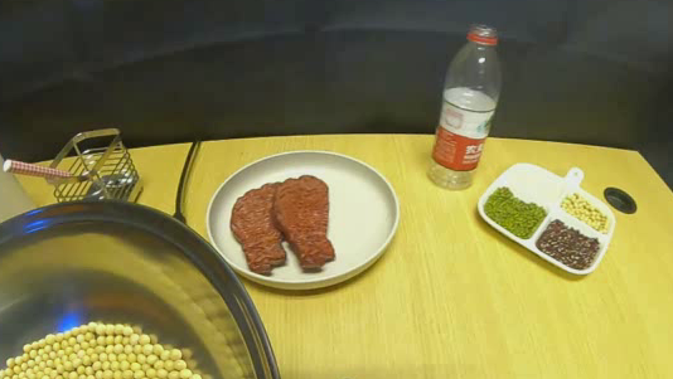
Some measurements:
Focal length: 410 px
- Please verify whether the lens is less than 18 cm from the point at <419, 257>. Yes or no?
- no
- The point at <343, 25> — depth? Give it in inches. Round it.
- 20 in
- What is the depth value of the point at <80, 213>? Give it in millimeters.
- 194 mm
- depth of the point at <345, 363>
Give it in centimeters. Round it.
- 32 cm
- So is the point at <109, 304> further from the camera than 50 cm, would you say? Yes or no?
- no
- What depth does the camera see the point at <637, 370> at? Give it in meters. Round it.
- 0.28 m
